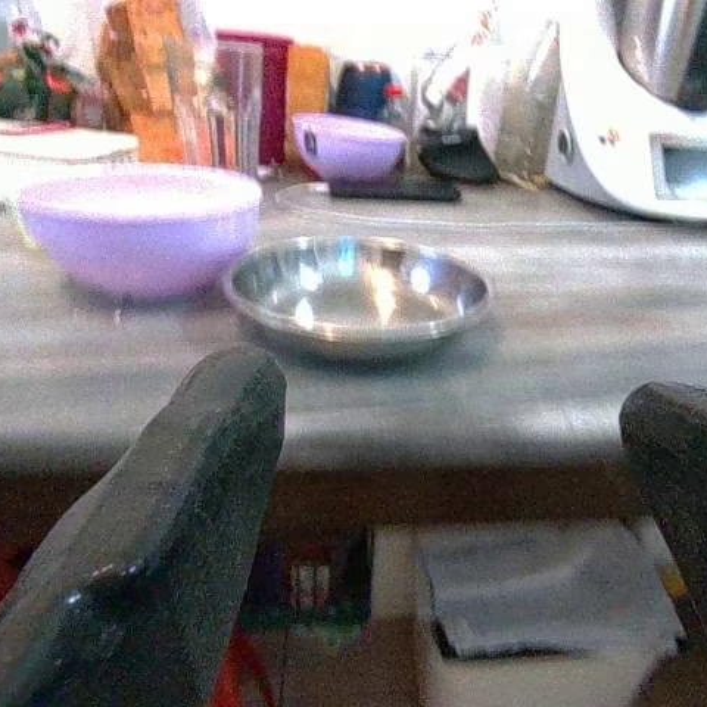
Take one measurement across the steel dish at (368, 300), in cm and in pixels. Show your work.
Real size ~ 14.1 cm
Opposite edges: (225, 291), (485, 308)
Size in pixels = sqrt((485 - 225)**2 + (308 - 291)**2) = 261 px
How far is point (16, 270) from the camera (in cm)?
40.3
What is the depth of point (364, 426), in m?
0.266
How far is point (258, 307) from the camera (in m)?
0.307
